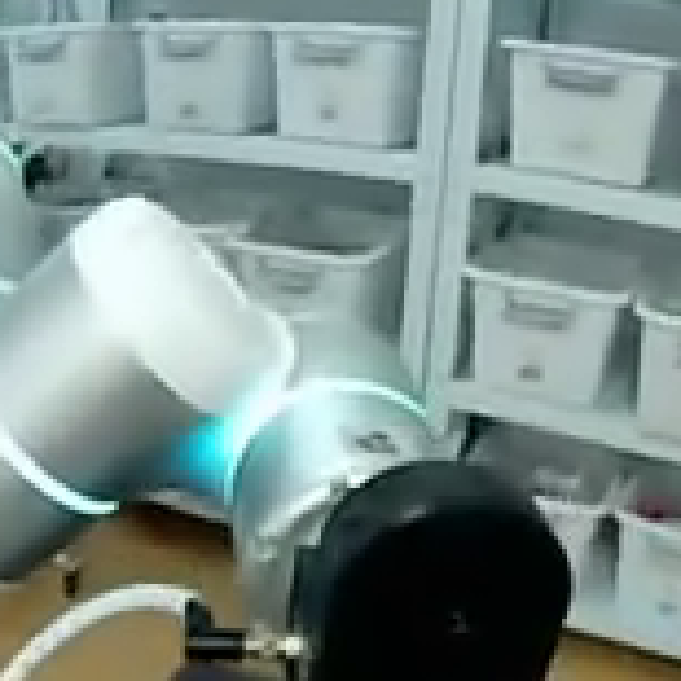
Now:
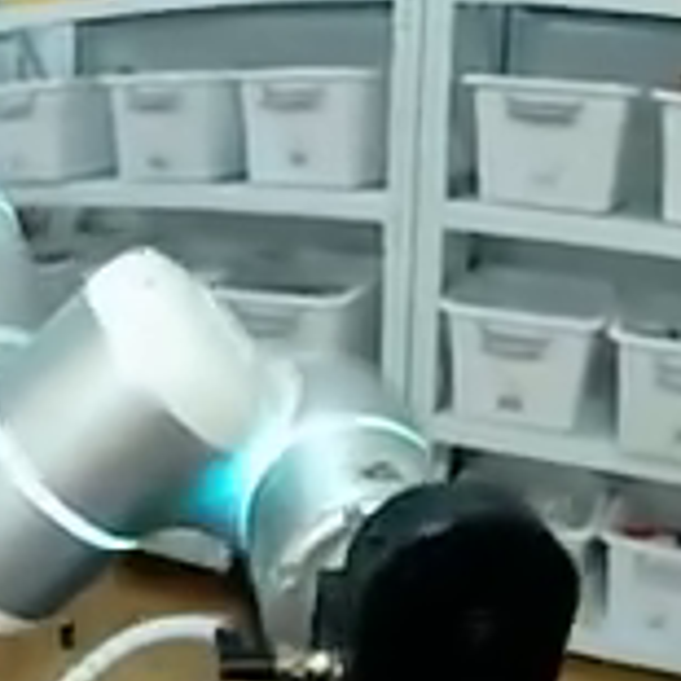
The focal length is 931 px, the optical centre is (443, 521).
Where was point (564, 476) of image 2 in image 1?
[580, 452]
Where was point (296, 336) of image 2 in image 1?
[316, 293]
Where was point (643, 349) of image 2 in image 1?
[667, 327]
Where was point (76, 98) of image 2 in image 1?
[108, 43]
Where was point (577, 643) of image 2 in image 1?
[580, 627]
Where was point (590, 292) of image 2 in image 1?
[618, 266]
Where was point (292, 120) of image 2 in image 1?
[324, 75]
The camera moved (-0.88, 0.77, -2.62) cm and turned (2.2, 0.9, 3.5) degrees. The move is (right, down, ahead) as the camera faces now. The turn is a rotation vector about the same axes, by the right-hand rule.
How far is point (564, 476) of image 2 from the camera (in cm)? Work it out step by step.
In image 1: (580, 452)
Lens distortion: small
Corrected for the turn = (580, 452) rotated by (-2.2, -0.9, -3.5) degrees = (561, 480)
Shift in y = 480 - 476 = 4 px, too small to triangulate
Depth ~ 198.1 cm
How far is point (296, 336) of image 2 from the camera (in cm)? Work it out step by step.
In image 1: (316, 293)
Lens distortion: small
Corrected for the turn = (316, 293) rotated by (-2.2, -0.9, -3.5) degrees = (290, 339)
Shift in x = 290 - 296 = -6 px, too small to triangulate
Depth ~ 171.8 cm
